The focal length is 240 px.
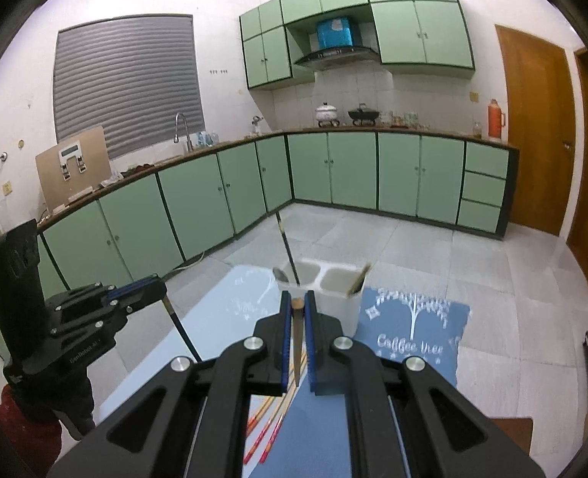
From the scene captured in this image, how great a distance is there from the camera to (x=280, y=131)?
2.298 m

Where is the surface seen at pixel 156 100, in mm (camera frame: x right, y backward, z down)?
(-1219, -1542, -1226)

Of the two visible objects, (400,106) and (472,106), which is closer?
(472,106)

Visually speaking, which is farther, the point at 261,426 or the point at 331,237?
the point at 331,237

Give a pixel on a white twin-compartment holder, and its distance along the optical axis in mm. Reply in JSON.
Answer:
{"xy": [347, 304], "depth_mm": 357}

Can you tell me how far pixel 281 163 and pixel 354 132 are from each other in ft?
2.637

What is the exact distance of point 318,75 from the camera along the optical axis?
85.25 inches

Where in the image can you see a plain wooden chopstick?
(296, 346)

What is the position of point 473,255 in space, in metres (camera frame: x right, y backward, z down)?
(1.286, -1.309, 0.114)

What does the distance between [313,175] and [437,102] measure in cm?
147.5

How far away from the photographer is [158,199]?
1350 millimetres

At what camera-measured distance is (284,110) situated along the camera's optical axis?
2.634 meters

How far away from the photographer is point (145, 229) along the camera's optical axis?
4.321ft

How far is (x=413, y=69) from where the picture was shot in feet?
4.694

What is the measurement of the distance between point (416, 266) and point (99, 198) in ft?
6.556

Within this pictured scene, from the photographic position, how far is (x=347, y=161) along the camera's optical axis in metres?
1.974

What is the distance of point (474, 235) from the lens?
1515mm

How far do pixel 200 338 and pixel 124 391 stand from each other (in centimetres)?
22.3

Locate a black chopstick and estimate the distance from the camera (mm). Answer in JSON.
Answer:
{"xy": [286, 247], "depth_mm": 446}
